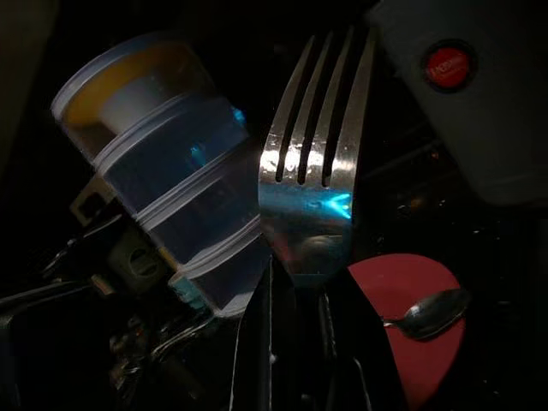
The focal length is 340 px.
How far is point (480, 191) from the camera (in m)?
0.37
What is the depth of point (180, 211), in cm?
50.5
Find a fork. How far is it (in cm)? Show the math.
Pixel: (312, 172)
Opposite edges: (264, 148), (357, 160)
Size in pixels = sqrt((357 - 264)**2 + (160 - 148)**2) = 94 px
Real size ~ 2.4 cm
Depth = focal length * real size / size in pixels = 340 * 2.4 / 94 = 8.7 cm
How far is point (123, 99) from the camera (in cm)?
47.2
